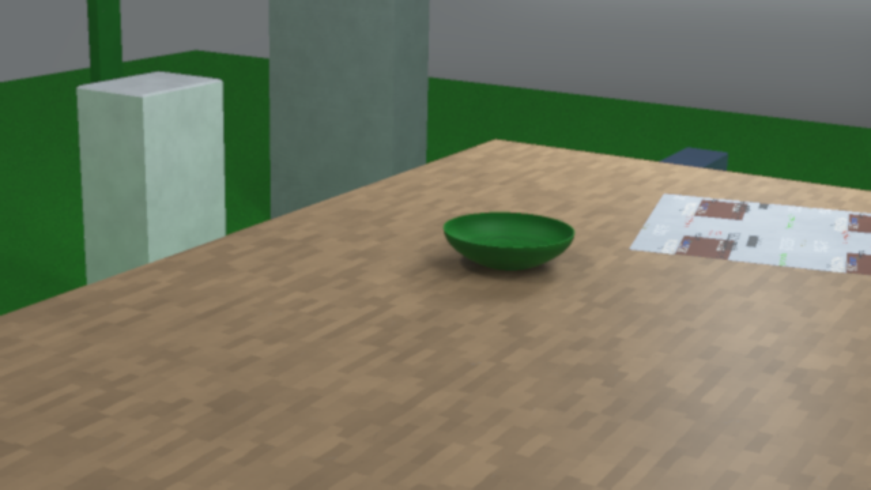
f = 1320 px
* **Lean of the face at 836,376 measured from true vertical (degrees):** 90
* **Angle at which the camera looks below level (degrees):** 16
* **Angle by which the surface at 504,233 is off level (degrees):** 39
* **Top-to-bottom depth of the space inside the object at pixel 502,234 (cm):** 2.2
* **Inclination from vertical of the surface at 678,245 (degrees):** 90
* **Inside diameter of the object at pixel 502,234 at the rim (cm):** 10.5
